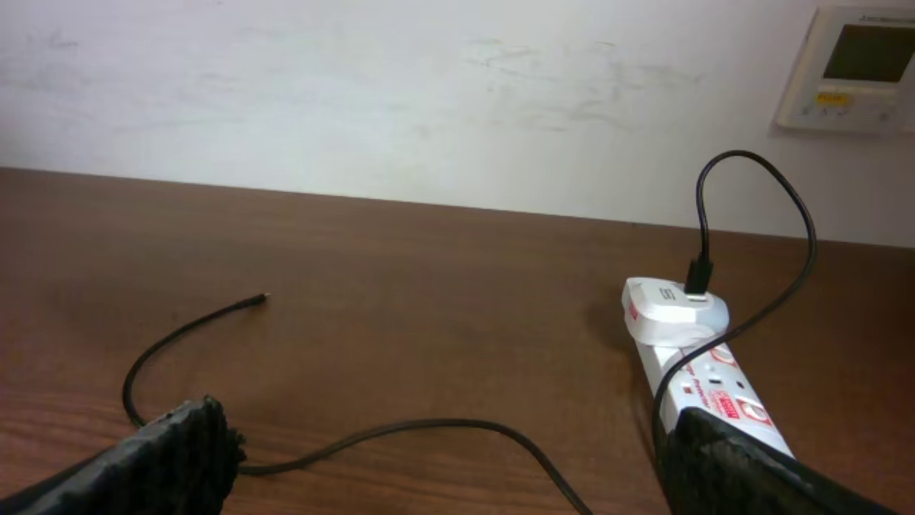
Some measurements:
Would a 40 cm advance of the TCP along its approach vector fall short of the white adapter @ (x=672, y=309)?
No.
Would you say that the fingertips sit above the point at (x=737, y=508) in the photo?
Yes.
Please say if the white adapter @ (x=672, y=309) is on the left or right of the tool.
Right.
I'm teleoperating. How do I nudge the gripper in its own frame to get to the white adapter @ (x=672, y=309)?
Right: 16.1 cm / down: 10.8 cm / forward: 22.5 cm.
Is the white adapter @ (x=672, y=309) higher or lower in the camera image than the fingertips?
Higher.
